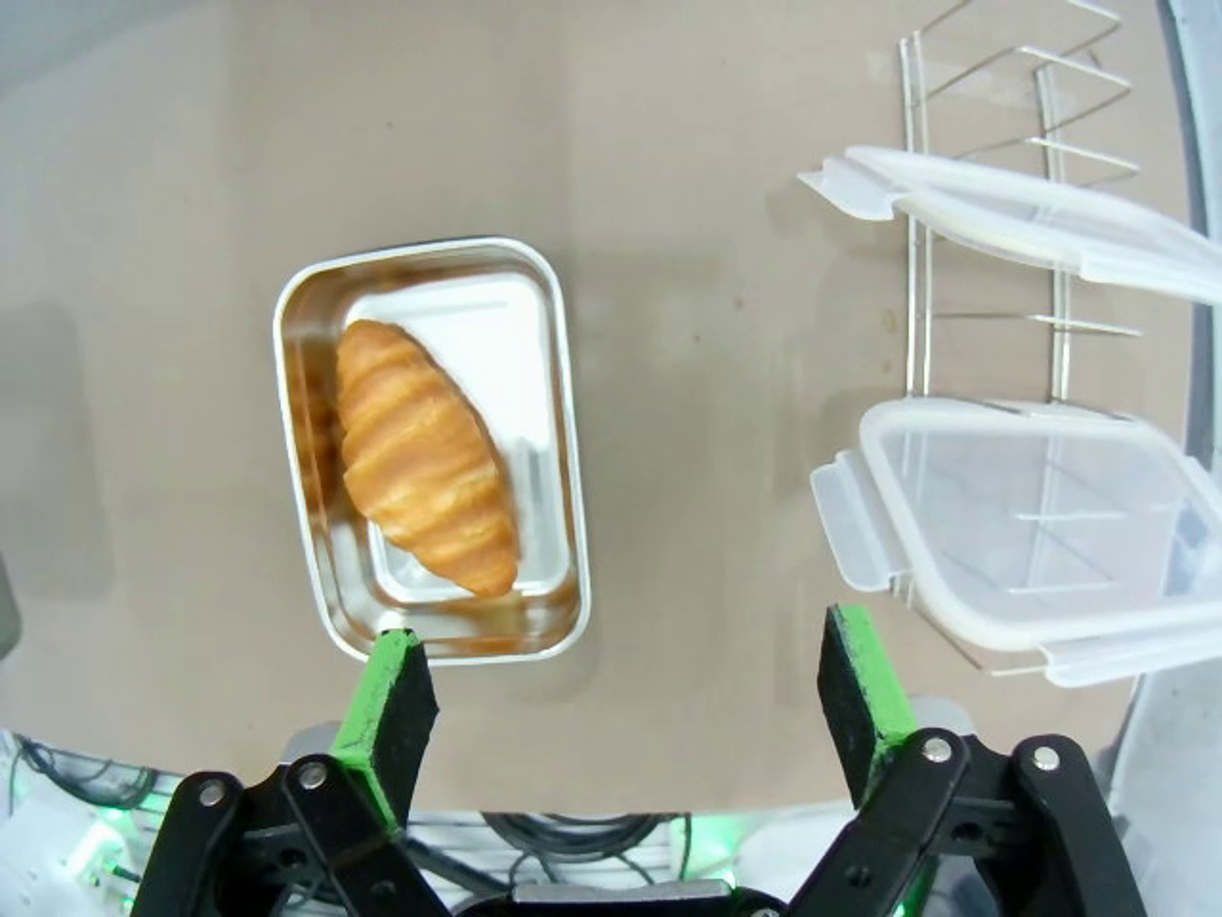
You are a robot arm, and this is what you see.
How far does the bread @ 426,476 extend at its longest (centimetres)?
Best guess, 14.3 centimetres.

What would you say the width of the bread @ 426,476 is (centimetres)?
It measures about 6.9 centimetres.

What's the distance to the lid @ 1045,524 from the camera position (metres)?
Roughly 0.249 metres from the viewpoint.

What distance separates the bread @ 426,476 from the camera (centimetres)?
Roughly 29.5 centimetres from the viewpoint.

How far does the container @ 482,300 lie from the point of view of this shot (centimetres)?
32.0 centimetres or so.

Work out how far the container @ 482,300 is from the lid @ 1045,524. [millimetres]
I get 272 millimetres.

